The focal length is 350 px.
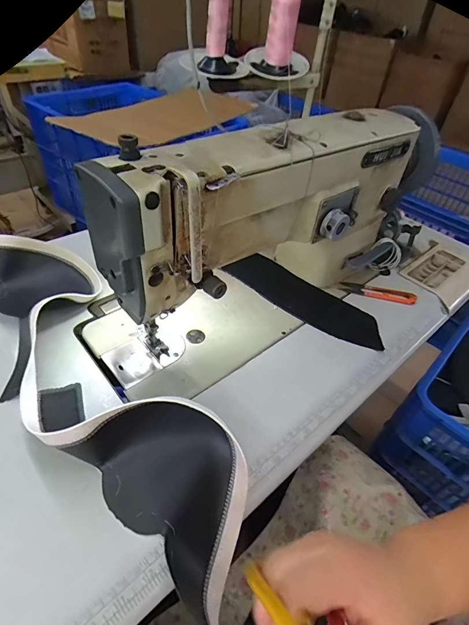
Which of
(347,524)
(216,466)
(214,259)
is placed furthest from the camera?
(347,524)

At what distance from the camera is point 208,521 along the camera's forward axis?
308 mm

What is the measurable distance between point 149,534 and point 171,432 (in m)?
0.084

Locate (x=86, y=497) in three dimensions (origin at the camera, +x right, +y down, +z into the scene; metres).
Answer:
(-0.133, 0.167, 0.319)

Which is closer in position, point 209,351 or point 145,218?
point 145,218

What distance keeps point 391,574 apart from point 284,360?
9.70 inches

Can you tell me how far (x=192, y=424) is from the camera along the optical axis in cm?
32.9

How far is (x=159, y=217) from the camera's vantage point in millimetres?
283

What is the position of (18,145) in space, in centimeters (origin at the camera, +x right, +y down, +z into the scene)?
(-100.4, -77.4, 163.7)

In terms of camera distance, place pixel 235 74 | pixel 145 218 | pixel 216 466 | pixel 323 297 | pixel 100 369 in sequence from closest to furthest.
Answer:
pixel 145 218, pixel 216 466, pixel 100 369, pixel 323 297, pixel 235 74

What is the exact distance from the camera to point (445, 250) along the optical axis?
2.197 ft

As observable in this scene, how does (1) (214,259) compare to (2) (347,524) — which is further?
(2) (347,524)

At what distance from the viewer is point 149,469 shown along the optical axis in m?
0.322

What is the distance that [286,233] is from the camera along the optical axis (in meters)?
0.430

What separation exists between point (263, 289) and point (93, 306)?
24.7 centimetres

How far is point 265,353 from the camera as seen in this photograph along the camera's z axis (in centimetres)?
45.7

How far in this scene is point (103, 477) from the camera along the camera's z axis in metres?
0.325

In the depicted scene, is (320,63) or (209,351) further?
(320,63)

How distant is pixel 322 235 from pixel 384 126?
0.641 ft

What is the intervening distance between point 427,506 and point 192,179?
798 millimetres

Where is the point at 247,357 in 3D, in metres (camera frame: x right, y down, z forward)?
(0.017, 0.058, 0.452)

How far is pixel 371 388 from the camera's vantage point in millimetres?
446

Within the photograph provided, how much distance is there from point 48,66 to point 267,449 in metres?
1.586
